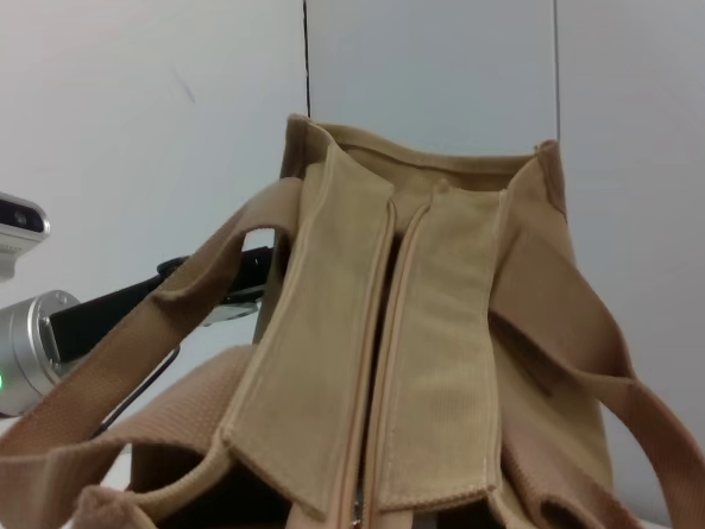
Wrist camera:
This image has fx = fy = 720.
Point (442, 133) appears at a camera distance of 81.0 centimeters.
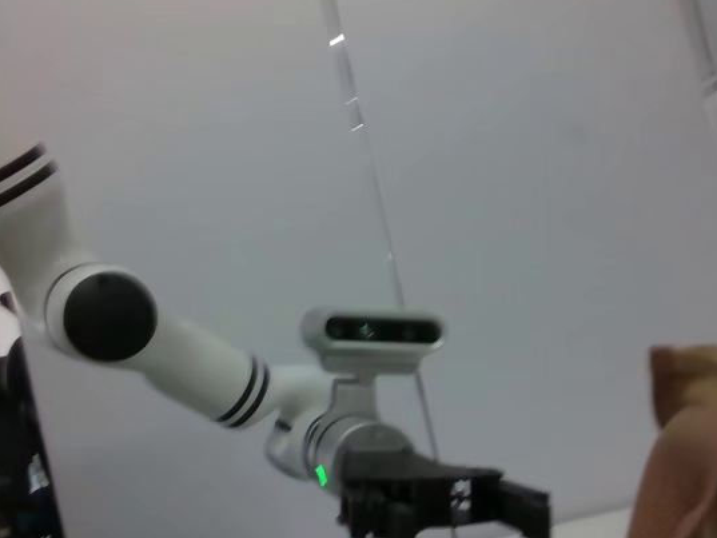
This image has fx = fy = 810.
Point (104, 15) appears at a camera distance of 86.3 centimeters.
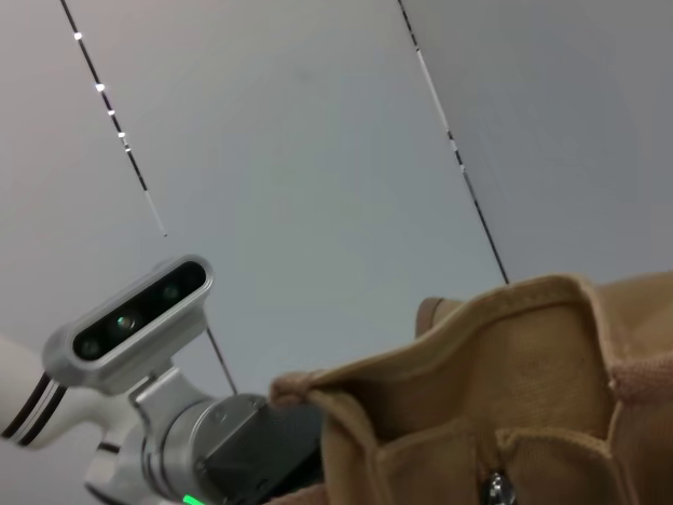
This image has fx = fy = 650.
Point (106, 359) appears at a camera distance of 29.1 centimeters.
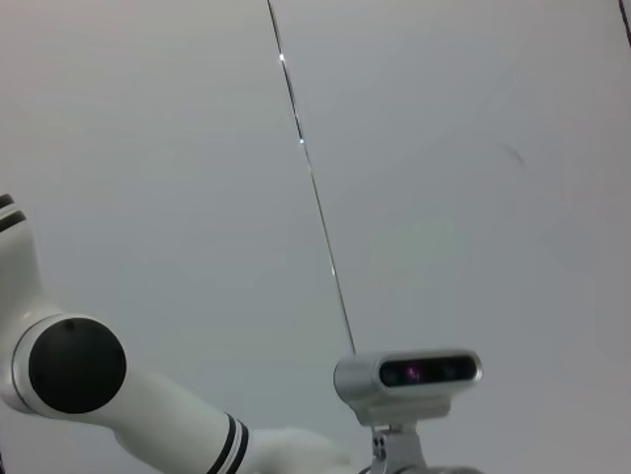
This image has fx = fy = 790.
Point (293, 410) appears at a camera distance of 88.2 centimeters.
